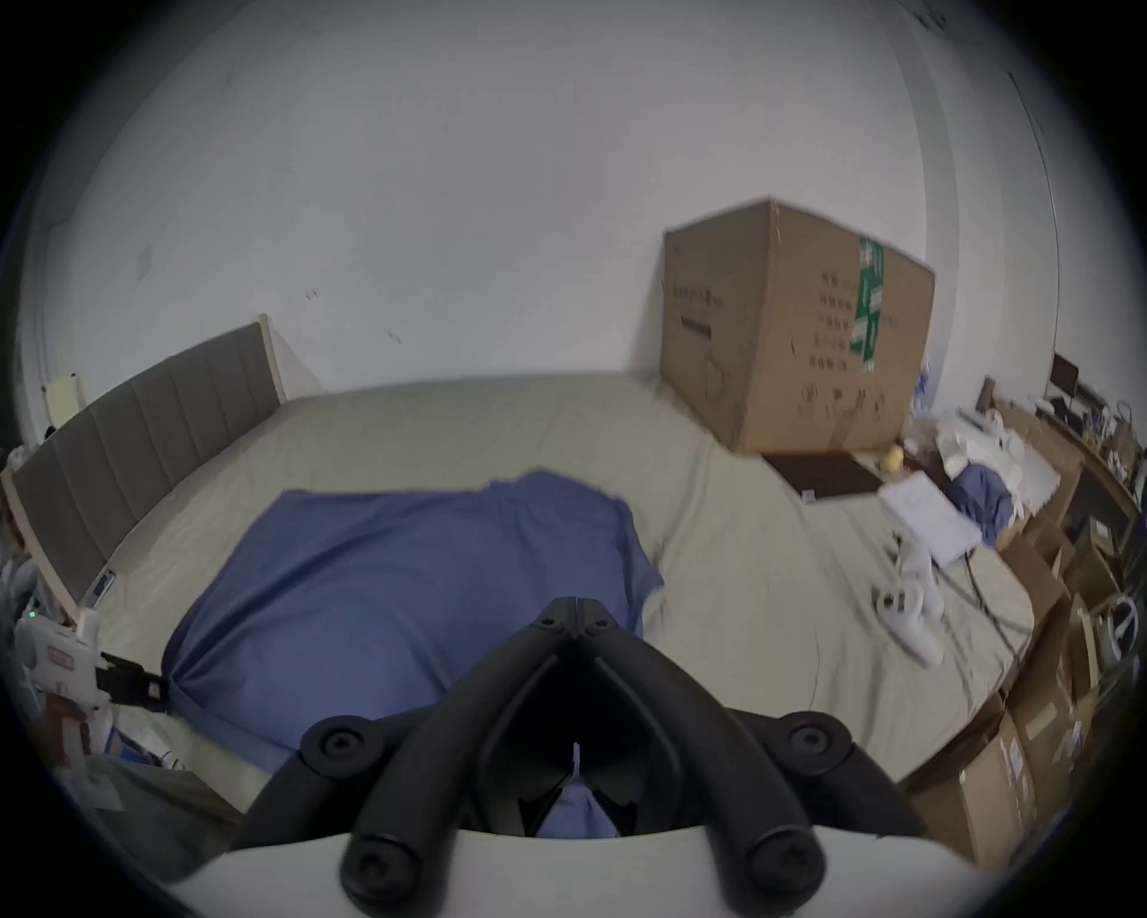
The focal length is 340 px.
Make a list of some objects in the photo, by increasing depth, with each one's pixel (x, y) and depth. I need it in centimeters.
blue cloth: [373, 606]; 32.2 cm
large cardboard box: [787, 329]; 49.7 cm

